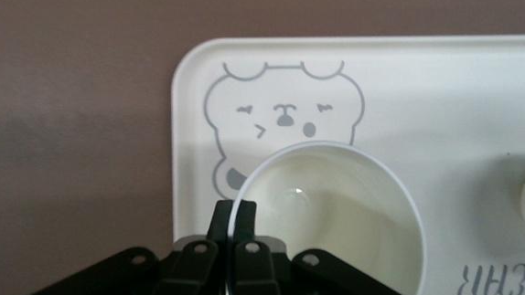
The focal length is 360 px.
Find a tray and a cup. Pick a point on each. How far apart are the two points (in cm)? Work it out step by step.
Tray: at (448, 110), depth: about 22.9 cm
Cup: at (324, 196), depth: about 21.0 cm
Offset in the image plane: about 9.9 cm
Depth offset = 22.9 - 21.0 = 1.9 cm
Total distance = sqrt(offset in the image plane^2 + depth offset^2) = sqrt(9.9^2 + 1.9^2) = 10.1 cm
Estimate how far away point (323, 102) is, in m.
0.226
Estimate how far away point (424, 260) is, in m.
0.152
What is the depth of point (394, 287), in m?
0.159
